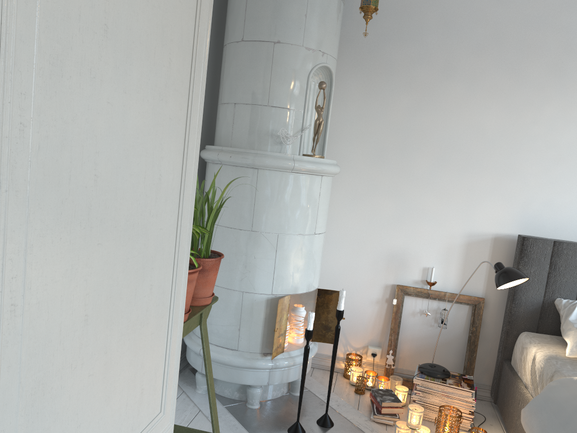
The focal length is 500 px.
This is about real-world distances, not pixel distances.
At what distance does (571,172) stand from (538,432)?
63.2 inches

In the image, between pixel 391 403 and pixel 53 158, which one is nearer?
pixel 53 158

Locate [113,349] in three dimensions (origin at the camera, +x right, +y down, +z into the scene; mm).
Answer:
(-246, 174, 703)

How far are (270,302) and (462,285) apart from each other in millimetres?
1274

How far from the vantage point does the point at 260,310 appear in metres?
2.55

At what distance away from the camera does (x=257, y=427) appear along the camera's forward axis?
2461 mm

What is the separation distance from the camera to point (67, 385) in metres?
0.60

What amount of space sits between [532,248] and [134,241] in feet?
8.66

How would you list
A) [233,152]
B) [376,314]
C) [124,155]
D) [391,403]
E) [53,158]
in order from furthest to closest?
[376,314]
[391,403]
[233,152]
[124,155]
[53,158]

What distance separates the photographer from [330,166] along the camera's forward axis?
258 cm

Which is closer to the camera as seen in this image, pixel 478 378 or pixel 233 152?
pixel 233 152

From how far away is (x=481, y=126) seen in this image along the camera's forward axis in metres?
2.96

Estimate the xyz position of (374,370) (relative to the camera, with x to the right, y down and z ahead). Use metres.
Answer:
(0.55, 0.93, 3.22)

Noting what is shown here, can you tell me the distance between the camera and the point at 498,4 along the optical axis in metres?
2.88

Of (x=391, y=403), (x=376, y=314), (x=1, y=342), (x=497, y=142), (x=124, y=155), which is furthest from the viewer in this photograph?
(x=376, y=314)

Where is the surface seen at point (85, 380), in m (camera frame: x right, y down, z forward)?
(-0.26, 0.20, 0.64)

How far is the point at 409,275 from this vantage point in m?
3.13

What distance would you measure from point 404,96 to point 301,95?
0.84m

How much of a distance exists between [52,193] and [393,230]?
275 centimetres

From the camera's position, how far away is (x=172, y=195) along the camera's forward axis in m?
0.82

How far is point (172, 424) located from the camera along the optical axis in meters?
0.96

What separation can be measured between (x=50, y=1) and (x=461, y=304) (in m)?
2.99

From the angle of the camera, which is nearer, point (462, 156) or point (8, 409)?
point (8, 409)
